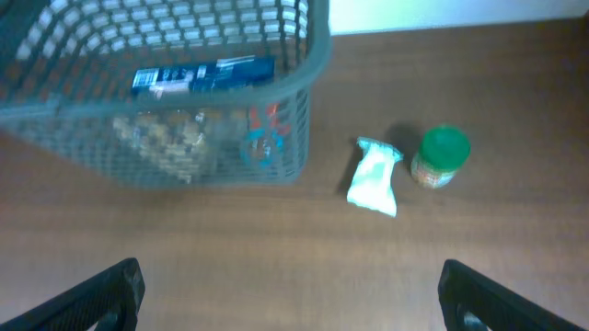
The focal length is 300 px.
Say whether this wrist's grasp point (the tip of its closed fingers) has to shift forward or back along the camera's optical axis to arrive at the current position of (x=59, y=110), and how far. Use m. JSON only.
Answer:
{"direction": "forward", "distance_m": 0.185}

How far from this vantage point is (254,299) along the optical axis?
44.2 cm

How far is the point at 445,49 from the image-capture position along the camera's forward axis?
2.075 feet

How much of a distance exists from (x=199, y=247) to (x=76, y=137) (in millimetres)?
242

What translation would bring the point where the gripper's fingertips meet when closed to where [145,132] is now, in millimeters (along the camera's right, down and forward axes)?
(-165, -71, 243)

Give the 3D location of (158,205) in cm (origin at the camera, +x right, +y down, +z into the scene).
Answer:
(-23.9, 7.3, 53.6)

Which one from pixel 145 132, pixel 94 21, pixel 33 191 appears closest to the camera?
pixel 145 132

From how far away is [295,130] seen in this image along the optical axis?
36.0 centimetres

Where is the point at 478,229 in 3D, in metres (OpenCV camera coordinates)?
(0.282, 0.098, 0.449)

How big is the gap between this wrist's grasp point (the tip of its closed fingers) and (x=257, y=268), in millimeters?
393

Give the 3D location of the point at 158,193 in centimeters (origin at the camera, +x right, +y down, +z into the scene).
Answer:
(-24.5, 5.3, 54.9)

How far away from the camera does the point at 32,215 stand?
558 mm

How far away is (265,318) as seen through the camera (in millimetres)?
428

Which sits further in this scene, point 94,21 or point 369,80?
point 369,80

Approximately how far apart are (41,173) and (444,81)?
83.4 cm

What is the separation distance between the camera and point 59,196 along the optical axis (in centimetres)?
57.2

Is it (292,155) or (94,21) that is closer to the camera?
(292,155)

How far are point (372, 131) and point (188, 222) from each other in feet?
1.20

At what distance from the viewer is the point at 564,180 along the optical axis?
46.8cm

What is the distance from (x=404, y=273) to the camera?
0.43 m

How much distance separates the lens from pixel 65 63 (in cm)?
47.2

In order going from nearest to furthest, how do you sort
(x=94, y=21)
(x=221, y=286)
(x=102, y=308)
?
(x=102, y=308)
(x=221, y=286)
(x=94, y=21)

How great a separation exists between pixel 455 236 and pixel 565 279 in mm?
142

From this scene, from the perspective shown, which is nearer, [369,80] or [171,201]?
[171,201]

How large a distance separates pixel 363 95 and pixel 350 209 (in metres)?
0.24

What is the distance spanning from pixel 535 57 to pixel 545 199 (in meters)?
0.32

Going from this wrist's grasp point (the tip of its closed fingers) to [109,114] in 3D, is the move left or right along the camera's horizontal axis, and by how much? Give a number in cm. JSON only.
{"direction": "left", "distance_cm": 16.9}
